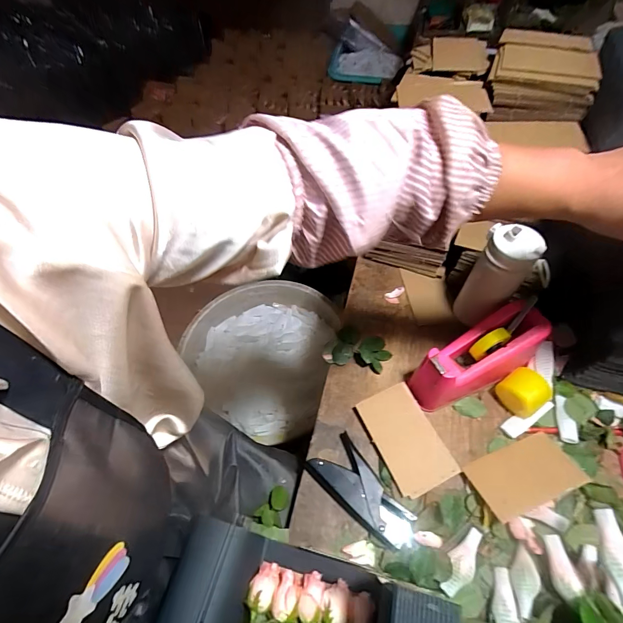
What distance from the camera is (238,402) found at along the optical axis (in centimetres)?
105.4

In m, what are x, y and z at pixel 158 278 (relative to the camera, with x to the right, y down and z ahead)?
(-0.109, -0.023, 0.256)

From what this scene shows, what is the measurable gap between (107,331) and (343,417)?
0.409 metres

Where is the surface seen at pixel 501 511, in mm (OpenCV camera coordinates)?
(239, 252, 453)

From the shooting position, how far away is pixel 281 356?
3.731 feet

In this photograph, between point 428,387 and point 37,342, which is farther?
point 428,387

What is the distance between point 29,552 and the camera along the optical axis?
187 mm

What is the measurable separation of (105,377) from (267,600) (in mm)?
323

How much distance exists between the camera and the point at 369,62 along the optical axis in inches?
72.99

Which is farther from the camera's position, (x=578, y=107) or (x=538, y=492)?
(x=578, y=107)

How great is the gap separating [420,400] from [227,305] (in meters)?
0.864

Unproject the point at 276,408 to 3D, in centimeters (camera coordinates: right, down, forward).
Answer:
(-10.1, 28.1, 103.7)

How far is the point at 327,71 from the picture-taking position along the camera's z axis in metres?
2.042

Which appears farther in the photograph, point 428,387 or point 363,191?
point 428,387

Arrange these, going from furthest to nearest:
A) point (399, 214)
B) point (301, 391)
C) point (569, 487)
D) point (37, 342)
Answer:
point (301, 391)
point (569, 487)
point (399, 214)
point (37, 342)

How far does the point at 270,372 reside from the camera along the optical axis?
1104 mm

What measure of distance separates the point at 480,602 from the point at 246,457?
34.4cm

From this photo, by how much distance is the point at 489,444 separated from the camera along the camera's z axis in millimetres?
525

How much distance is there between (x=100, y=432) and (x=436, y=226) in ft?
0.963

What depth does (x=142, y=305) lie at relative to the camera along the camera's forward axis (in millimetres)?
229

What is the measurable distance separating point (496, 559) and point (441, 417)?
18.2 centimetres

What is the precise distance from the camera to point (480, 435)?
53.3cm

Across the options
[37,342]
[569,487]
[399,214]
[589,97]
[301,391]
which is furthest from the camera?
[301,391]
